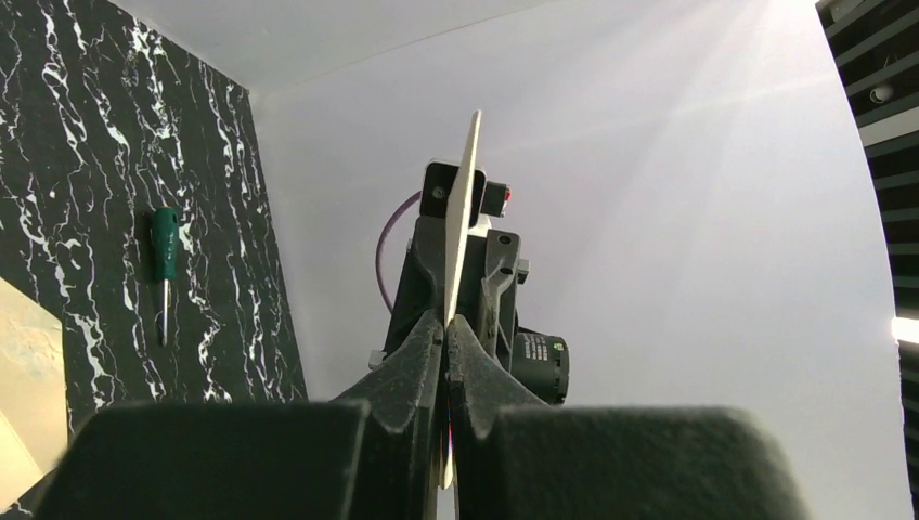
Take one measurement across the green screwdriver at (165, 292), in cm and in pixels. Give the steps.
Real size ≈ 16.0 cm
Edges: (165, 207), (165, 345)
Size in the image = 345 - 207 = 138 px
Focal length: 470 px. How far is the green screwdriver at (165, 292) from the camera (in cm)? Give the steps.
Distance from the camera = focal length × real size / size in the image = 470 × 16.0 / 138 = 54.5 cm
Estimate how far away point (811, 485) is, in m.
0.744
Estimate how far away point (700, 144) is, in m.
0.743
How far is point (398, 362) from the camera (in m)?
0.100
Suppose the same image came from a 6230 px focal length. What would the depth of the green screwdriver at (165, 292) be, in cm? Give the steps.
Distance from the camera = focal length × real size / size in the image = 6230 × 16.0 / 138 = 722.3 cm
